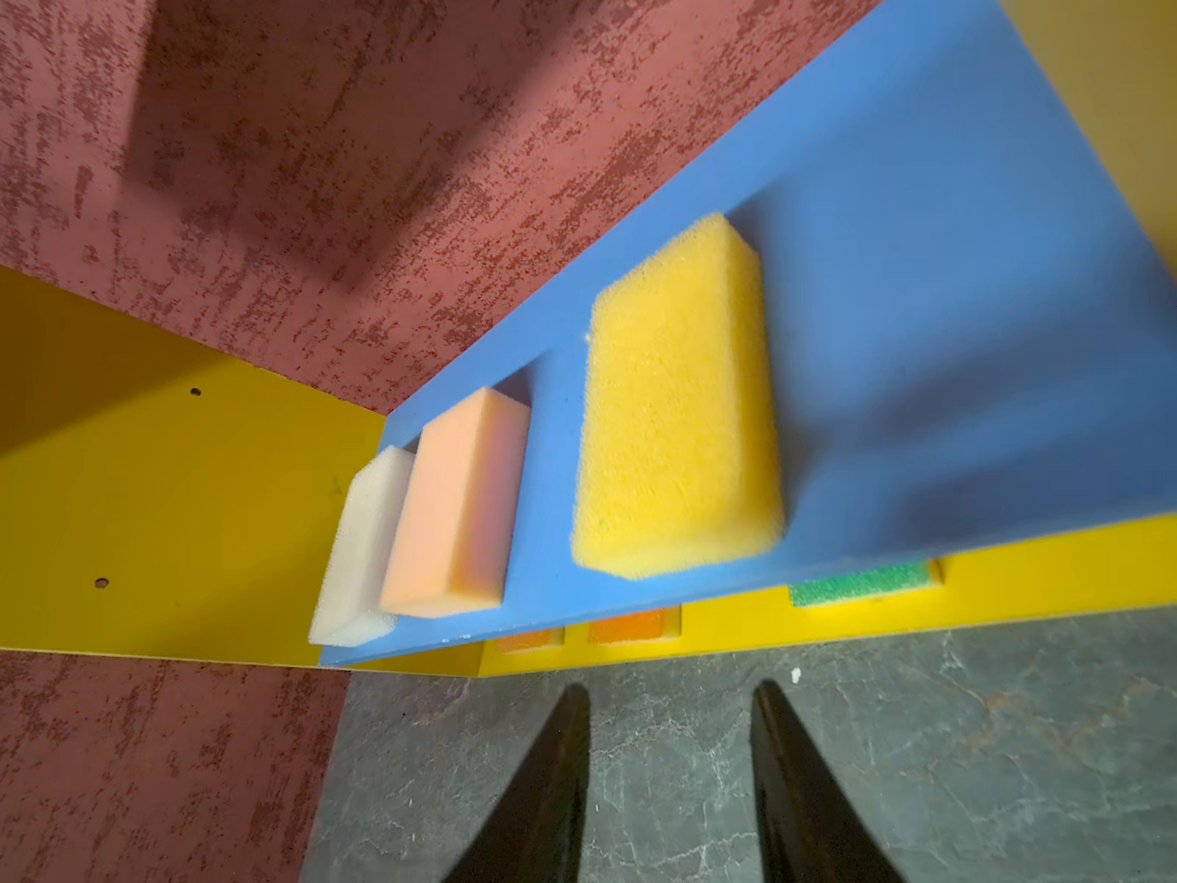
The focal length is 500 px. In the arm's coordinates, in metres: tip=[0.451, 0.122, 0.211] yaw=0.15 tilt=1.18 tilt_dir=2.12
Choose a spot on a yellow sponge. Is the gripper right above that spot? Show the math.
Yellow sponge: at (676, 399)
Spot straight below the gripper: (965, 731)
Error right in the image ~ -0.010 m
Error up in the image ~ 0.082 m
Image right, in the arm's axes = (cos(yaw), sin(yaw)) = (cos(0.15), sin(0.15)) = (0.989, 0.149)
Image up, in the arm's axes = (-sin(yaw), cos(yaw)) = (-0.149, 0.989)
Move = error right * image right + error up * image up = -0.010 * (0.989, 0.149) + 0.082 * (-0.149, 0.989) = (-0.022, 0.080) m
Target = tip + move = (0.451, 0.122) + (-0.022, 0.080) = (0.429, 0.202) m
Distance to move = sqrt((-0.022)**2 + 0.080**2) = 0.083 m
Lined up (within 0.02 m)? 0.083 >= 0.02, so no
